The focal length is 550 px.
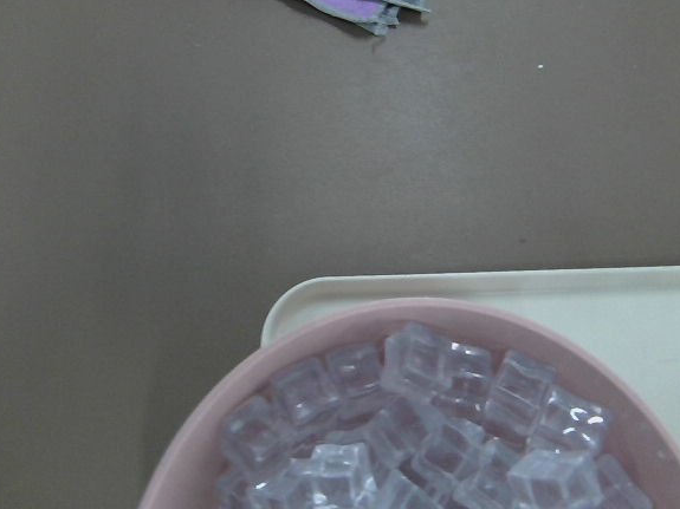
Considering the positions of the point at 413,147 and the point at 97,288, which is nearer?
the point at 97,288

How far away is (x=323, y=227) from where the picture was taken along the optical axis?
0.322 metres

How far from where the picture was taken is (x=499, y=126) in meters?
0.342

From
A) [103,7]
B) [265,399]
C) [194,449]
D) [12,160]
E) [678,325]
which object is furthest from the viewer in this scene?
[103,7]

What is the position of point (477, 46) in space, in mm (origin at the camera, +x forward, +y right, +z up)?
(360, 91, 139)

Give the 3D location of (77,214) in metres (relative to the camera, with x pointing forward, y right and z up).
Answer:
(0.326, -0.156, 0.024)

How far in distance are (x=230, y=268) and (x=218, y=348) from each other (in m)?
0.046

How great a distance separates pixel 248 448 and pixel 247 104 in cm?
21.8

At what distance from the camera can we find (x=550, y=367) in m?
0.213

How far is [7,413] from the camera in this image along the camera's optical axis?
0.292m

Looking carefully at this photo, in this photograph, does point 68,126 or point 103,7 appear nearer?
point 68,126

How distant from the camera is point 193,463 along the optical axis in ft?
0.671

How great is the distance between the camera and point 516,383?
21.7cm

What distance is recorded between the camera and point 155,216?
325 millimetres

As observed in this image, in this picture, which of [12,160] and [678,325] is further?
[12,160]

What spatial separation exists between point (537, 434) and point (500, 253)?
12.6 centimetres

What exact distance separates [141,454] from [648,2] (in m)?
0.428

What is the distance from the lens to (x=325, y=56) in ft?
1.176

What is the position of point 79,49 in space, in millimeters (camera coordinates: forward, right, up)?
(361, -173, 137)

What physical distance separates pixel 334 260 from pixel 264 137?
0.092m

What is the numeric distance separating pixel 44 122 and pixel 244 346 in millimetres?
194

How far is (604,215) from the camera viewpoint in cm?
32.3

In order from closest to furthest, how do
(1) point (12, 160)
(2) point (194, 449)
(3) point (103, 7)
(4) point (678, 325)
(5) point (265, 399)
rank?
(2) point (194, 449), (5) point (265, 399), (4) point (678, 325), (1) point (12, 160), (3) point (103, 7)
